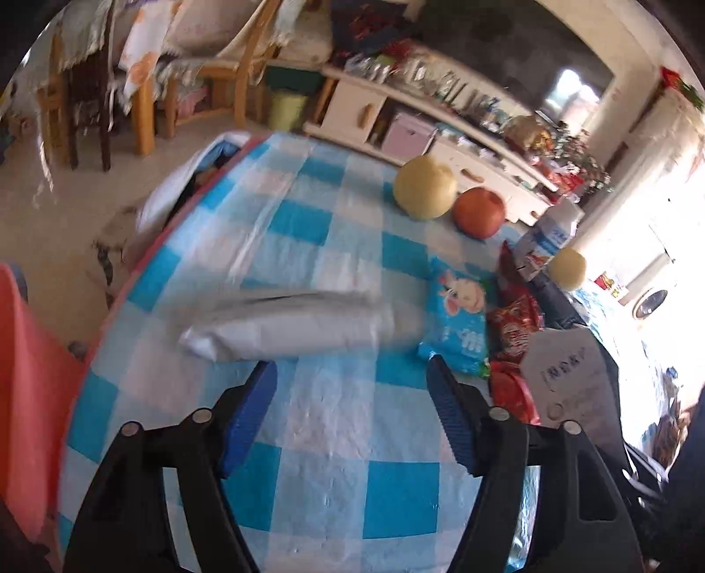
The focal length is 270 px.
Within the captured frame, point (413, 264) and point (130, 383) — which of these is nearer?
point (130, 383)

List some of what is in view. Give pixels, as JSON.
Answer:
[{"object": "pink bin", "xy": [27, 397]}, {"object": "blurred white wrapper", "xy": [287, 326]}]

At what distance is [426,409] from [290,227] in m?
0.196

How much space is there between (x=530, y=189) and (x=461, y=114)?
0.592m

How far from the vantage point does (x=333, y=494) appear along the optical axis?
5.08 inches

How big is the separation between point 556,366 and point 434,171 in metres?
0.242

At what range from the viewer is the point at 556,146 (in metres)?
1.170

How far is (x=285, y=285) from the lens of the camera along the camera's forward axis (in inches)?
8.12

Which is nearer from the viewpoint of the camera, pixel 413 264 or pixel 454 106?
pixel 413 264

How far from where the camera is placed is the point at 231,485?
4.44 inches

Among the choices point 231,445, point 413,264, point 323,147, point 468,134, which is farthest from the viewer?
point 468,134

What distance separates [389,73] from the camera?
0.997 metres

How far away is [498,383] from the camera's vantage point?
207mm

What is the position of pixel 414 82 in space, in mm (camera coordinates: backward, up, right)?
(-1009, 1018, 293)

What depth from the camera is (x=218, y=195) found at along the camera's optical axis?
0.765 ft

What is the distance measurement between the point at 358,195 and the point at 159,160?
1.150 m

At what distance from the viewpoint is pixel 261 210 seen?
246mm

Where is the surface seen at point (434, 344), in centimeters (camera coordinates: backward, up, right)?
(-20.4, -4.1, 6.3)
